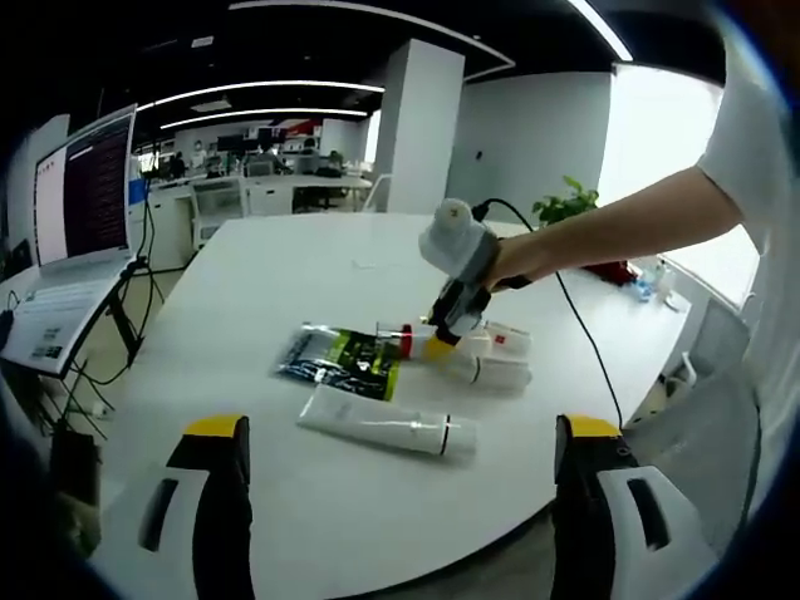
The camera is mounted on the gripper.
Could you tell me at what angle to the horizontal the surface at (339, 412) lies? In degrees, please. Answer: approximately 18 degrees
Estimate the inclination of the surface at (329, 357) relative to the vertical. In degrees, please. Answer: approximately 88 degrees
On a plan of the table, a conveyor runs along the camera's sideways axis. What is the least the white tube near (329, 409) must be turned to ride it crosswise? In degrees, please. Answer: approximately 82 degrees
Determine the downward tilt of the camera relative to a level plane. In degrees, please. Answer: approximately 30 degrees
